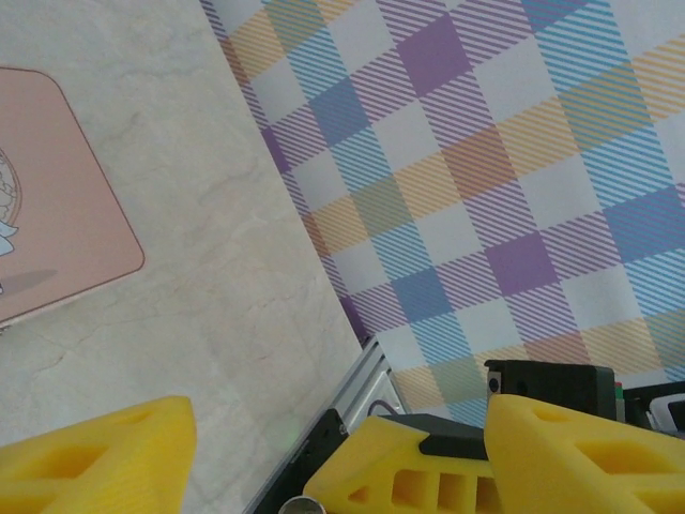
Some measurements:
(1) I'm wondering how far the surface at (467, 283) is from the surface at (102, 66). (in cm)
Solution: 60.7
(2) What distance separates the surface at (20, 51) from the camera, in cm?
Solution: 41.1
(3) Report the depth value at the surface at (102, 66). (in cm)
Solution: 48.6
(4) Between the surface at (462, 174) and the surface at (377, 281), how much farther out is the latter, in cm?
Solution: 11.7
(5) How far away does the surface at (467, 283) sit from the point where this was shot, in cm?
Solution: 71.3
(6) Estimate the camera's range to the surface at (284, 399). (in cm)
Solution: 55.6
